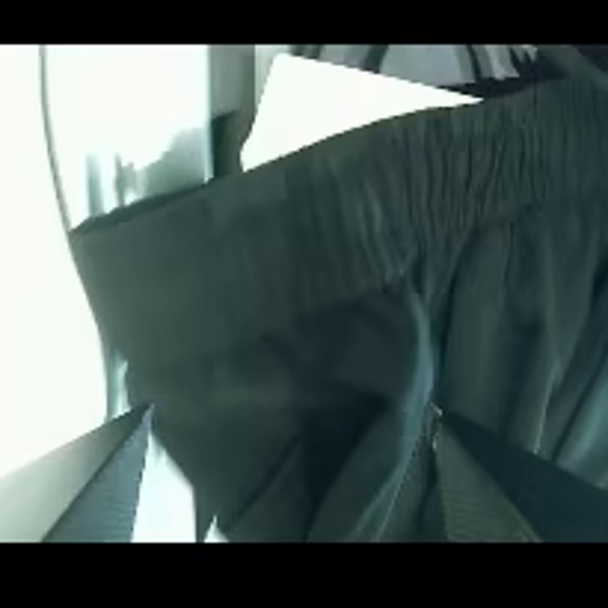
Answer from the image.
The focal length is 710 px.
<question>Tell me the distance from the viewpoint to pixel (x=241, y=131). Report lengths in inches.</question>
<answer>9.7 inches</answer>
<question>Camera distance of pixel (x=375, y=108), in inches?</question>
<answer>10.4 inches</answer>
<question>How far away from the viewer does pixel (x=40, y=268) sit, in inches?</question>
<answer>9.2 inches</answer>
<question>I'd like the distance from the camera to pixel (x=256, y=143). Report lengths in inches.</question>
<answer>9.9 inches</answer>
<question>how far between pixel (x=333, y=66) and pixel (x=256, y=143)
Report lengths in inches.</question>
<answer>1.5 inches</answer>
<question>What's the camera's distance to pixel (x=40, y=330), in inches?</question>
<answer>9.4 inches</answer>
